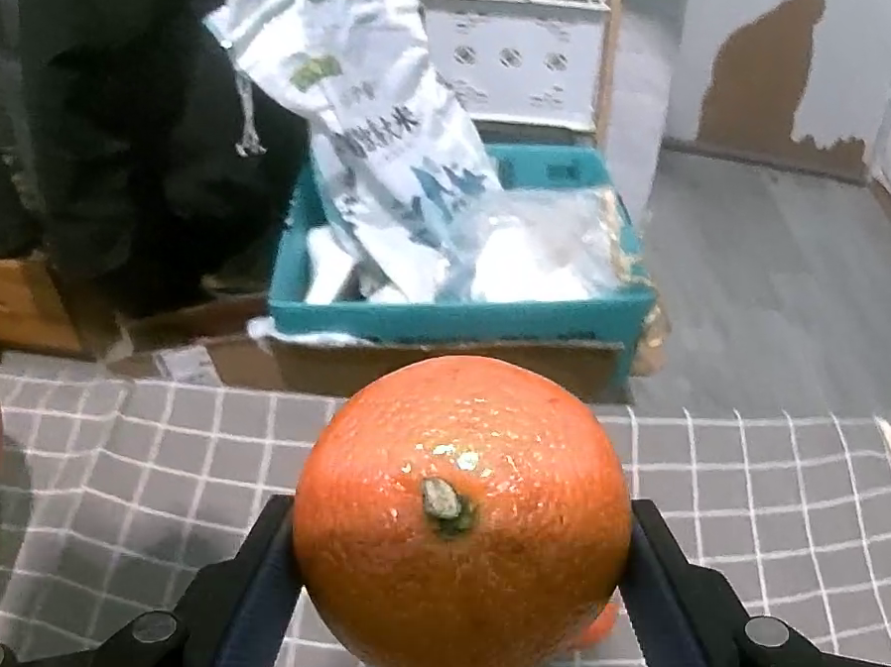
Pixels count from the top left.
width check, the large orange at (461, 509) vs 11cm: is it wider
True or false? False.
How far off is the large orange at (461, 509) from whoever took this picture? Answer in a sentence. The range from the camera to the large orange at (461, 509) is 88mm.
